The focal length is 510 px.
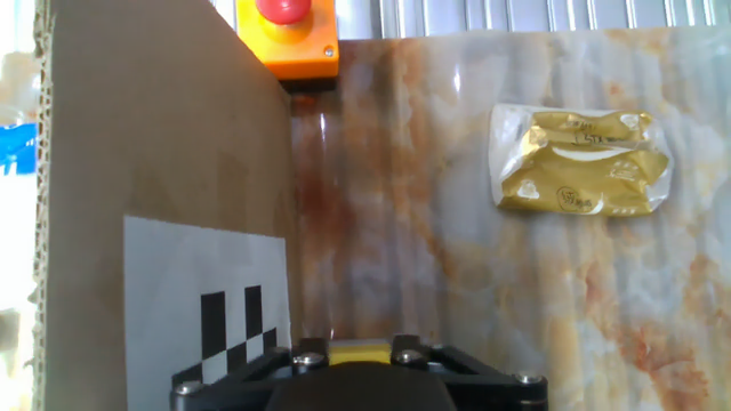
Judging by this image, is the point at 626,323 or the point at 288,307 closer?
the point at 288,307

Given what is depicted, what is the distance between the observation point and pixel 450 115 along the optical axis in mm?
451

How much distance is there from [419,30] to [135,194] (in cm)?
34.0

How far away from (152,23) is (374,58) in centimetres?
26.6

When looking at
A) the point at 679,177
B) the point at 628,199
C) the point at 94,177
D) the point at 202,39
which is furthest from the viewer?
the point at 679,177

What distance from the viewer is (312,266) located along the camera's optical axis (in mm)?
424

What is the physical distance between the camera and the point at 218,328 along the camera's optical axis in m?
0.250

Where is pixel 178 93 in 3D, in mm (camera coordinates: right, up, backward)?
(-83, 47, -226)

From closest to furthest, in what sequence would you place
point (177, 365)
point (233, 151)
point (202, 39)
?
point (177, 365) → point (202, 39) → point (233, 151)

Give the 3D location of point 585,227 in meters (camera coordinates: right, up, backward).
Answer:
(0.189, -0.024, -0.452)

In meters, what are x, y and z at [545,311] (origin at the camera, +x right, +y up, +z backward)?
(0.149, -0.094, -0.439)

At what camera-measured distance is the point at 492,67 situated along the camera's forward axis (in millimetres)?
461

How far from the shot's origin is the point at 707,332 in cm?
45.1

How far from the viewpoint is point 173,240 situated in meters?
0.210

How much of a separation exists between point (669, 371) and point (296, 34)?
414 millimetres

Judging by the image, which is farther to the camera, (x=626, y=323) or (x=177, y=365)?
(x=626, y=323)

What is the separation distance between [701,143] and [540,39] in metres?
0.175

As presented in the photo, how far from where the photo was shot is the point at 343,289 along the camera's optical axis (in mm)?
425

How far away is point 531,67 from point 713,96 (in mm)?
175

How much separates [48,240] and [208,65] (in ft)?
0.485

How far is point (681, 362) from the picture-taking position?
44.5 centimetres

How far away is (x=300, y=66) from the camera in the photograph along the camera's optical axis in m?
0.385

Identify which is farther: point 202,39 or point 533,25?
point 533,25
